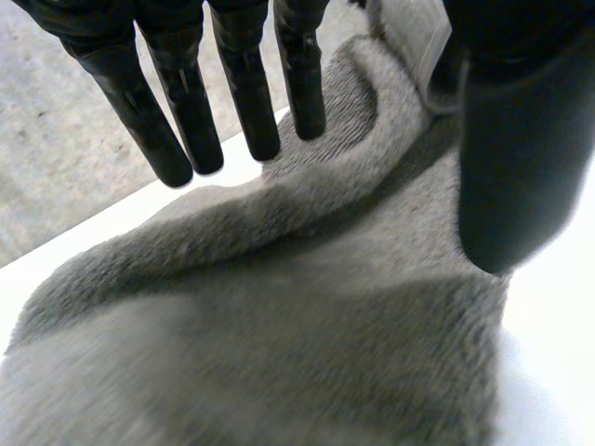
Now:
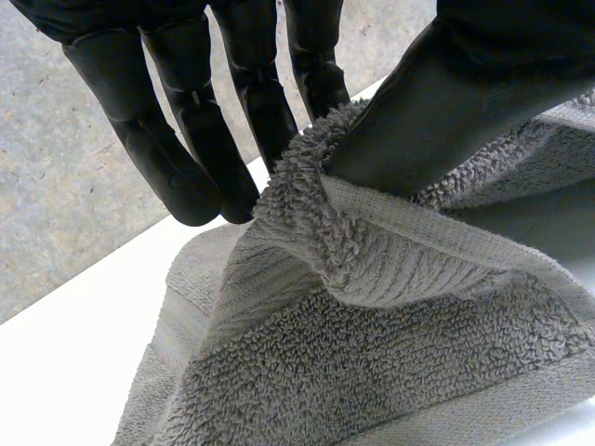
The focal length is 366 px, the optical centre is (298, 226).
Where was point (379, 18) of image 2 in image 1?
[219, 79]
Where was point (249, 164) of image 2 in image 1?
[47, 243]
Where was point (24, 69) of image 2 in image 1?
out of view
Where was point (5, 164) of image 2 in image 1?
out of view
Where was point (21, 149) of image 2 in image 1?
out of view
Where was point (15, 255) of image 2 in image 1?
out of view
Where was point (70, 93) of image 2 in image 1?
out of view
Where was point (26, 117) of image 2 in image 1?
out of view
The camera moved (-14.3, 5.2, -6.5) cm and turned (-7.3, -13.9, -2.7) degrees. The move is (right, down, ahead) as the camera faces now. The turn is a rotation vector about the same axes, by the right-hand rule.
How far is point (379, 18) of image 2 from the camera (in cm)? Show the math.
Match in image 1: (219, 79)
Lens distortion: small
Corrected for the turn = (219, 79) rotated by (7.3, 13.9, 2.7) degrees = (315, 24)
Disparity in x = 315 - 379 = -64 px
Pixels from centre = 315 - 298 = 17 px
Depth = (focal length × move right - pixels from centre × move ahead) / disparity = (366 × (-14.3) - 17 × (-6.5)) / (-64) = (-5233.8 - (-110.5)) / (-64) = -5123.3 / (-64) = 80.1 cm
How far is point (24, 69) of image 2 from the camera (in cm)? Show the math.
Match in image 1: out of view, so can't triangulate
Estimated depth ≈ 49.9 cm
